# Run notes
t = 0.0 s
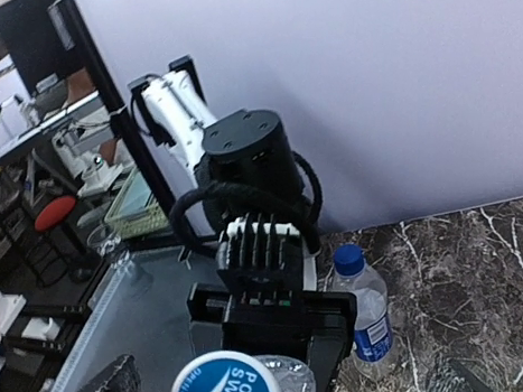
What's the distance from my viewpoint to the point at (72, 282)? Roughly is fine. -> 2.35m
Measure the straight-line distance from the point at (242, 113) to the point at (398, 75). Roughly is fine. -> 0.42m
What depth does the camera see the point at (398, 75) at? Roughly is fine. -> 0.59m
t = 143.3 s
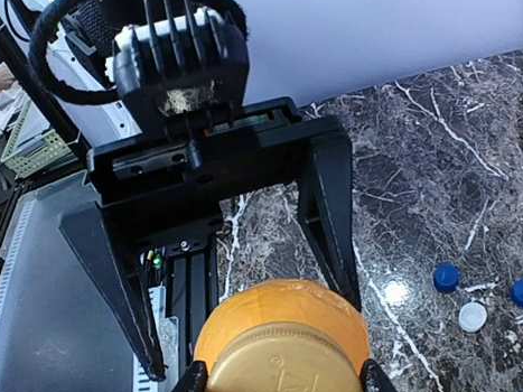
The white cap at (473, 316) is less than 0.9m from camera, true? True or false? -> true
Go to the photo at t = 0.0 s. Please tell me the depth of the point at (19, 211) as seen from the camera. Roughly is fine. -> 2.71m
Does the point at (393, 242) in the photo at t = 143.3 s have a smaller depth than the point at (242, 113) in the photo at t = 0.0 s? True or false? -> false
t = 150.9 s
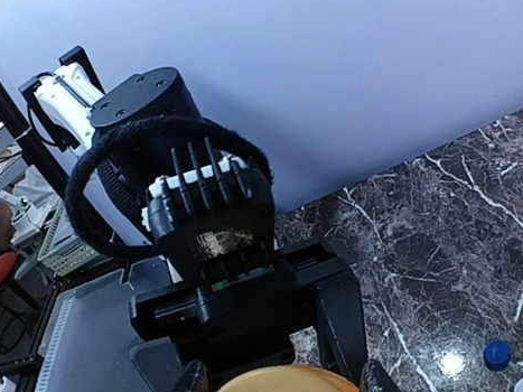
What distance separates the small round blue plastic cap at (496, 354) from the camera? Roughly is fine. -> 0.33m
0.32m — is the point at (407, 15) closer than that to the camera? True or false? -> false
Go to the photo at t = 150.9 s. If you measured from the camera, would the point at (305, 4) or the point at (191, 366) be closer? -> the point at (191, 366)
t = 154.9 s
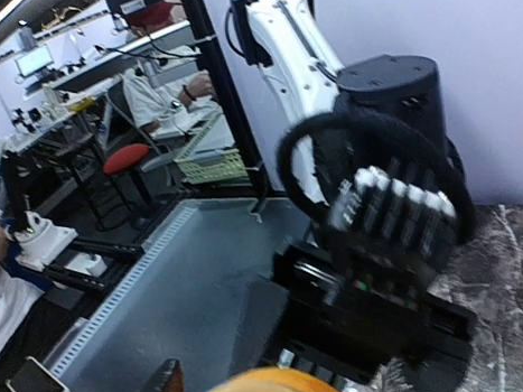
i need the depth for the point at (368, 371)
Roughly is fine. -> 0.17m
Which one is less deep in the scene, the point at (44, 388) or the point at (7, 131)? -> the point at (44, 388)
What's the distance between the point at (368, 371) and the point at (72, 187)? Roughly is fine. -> 3.37m
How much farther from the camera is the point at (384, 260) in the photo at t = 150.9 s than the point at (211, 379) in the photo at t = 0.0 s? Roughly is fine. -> 0.43m
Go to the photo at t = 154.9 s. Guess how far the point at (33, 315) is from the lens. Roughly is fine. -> 0.78m
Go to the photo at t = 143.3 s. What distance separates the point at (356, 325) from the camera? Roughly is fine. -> 0.12m
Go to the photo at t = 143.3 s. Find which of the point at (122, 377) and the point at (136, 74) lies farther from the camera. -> the point at (122, 377)
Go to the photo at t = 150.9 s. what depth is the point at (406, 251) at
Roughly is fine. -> 0.51m
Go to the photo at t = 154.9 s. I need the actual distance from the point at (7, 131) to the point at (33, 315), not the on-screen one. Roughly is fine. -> 2.64m
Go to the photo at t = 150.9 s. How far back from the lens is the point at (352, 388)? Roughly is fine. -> 0.10m
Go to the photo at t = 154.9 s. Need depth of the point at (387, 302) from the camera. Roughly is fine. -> 0.16m
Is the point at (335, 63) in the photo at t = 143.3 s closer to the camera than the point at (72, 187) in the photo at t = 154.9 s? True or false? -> true
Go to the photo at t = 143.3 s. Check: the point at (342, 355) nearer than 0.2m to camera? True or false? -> true
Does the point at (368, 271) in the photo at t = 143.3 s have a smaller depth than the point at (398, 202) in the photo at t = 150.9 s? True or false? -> true
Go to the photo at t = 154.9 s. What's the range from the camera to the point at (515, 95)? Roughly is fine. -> 0.49m
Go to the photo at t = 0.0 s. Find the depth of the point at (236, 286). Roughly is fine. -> 0.17m
